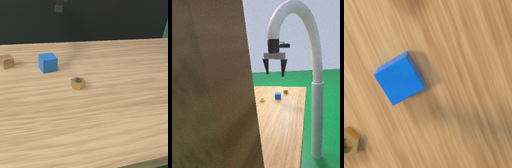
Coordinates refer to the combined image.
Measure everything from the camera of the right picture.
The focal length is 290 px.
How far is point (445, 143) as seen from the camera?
1.184 feet

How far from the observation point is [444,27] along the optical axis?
32.3 cm

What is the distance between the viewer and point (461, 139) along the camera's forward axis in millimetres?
360

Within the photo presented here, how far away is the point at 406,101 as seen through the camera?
345 mm

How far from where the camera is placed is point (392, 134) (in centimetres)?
35.6

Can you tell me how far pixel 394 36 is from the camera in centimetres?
32.3

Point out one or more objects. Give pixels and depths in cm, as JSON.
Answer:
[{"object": "cube", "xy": [400, 78], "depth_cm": 29.6}]
